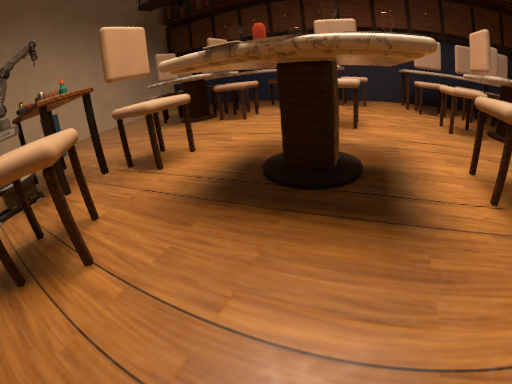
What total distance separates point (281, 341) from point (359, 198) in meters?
0.842

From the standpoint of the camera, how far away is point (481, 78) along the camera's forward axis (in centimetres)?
183.3

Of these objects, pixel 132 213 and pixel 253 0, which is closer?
pixel 132 213

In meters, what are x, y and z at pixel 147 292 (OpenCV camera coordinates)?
(-0.369, 0.342, 0.747)

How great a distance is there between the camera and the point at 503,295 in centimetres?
48.2

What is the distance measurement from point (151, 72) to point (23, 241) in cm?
625.8

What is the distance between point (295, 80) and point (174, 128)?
2.815m

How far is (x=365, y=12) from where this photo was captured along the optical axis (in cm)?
389.9

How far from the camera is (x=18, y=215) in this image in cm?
139.9

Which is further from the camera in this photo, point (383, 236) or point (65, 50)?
point (65, 50)

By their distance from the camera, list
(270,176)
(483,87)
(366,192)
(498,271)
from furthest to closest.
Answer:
1. (483,87)
2. (270,176)
3. (366,192)
4. (498,271)

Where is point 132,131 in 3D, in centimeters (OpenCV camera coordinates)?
(-227.0, -111.2, 411.8)

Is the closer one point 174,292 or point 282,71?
point 174,292

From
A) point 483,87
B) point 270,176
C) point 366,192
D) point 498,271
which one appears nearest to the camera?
point 498,271

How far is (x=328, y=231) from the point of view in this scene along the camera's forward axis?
97.1cm

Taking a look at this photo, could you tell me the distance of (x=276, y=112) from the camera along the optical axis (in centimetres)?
390.1

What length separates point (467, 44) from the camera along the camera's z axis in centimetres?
327.1

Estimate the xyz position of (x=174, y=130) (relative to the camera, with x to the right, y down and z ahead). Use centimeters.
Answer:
(-119.2, -90.0, 344.9)

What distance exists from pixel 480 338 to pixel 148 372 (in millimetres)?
900

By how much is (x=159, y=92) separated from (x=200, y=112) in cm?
339.7

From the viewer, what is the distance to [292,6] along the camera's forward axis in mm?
4435

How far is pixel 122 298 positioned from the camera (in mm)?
719

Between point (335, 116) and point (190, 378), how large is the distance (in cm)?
135.7
